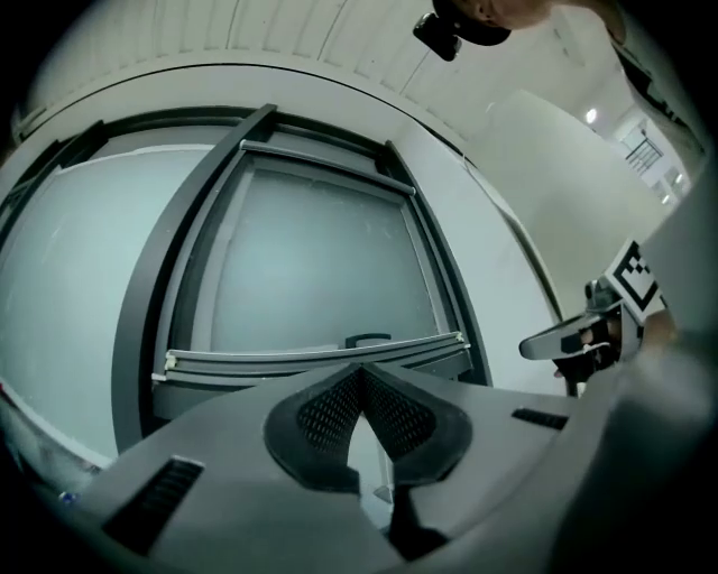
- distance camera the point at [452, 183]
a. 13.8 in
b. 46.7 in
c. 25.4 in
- c
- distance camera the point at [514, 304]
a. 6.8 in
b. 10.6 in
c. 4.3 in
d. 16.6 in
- d
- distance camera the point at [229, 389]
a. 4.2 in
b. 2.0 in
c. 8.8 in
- c
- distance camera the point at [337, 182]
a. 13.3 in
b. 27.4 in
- b
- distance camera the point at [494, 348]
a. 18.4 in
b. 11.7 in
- a
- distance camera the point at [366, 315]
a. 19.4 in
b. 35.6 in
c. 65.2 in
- a
